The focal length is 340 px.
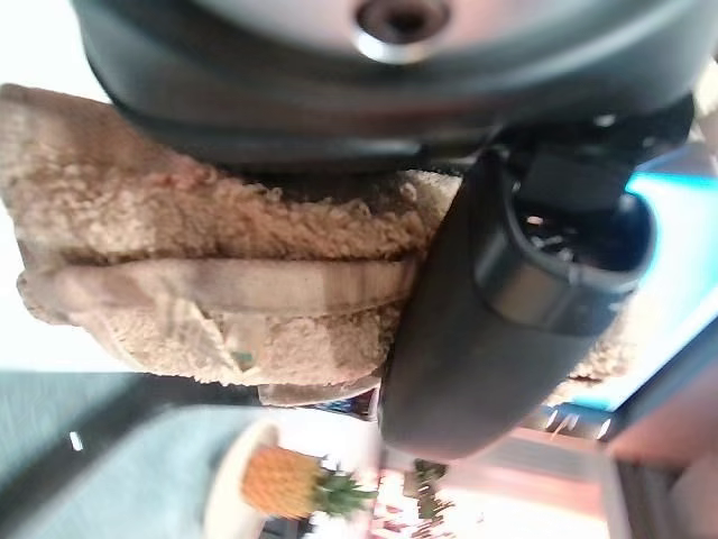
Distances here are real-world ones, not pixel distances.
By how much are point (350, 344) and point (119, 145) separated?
6.6 centimetres

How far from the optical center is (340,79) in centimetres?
5.0

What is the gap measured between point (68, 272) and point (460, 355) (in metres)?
0.083

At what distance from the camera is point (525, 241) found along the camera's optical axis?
2.14 inches

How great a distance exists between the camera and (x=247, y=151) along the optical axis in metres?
0.064

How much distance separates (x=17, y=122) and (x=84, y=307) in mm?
38

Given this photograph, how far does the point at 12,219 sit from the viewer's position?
66mm

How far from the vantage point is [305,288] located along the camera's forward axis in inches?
2.88

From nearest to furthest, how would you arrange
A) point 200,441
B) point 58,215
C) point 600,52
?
point 600,52 → point 58,215 → point 200,441

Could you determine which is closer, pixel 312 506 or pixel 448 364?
pixel 448 364

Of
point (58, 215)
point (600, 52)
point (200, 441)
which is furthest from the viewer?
point (200, 441)

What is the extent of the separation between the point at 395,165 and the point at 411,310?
3.2 centimetres

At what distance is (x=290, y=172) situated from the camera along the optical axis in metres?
0.070

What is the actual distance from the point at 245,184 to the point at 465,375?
0.204 ft

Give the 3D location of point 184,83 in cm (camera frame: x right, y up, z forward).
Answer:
(-2.9, 3.0, 5.2)

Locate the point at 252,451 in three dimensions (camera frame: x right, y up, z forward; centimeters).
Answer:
(-20.7, -28.3, 56.9)

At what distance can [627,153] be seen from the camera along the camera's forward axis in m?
0.051

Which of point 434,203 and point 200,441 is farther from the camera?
point 200,441

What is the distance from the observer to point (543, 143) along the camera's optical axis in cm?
5.5

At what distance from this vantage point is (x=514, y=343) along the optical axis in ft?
0.211

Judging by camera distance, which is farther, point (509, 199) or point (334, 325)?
point (334, 325)

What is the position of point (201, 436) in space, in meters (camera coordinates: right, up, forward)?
(-0.249, -0.218, 0.484)

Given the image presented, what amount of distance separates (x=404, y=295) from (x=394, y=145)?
0.033 meters
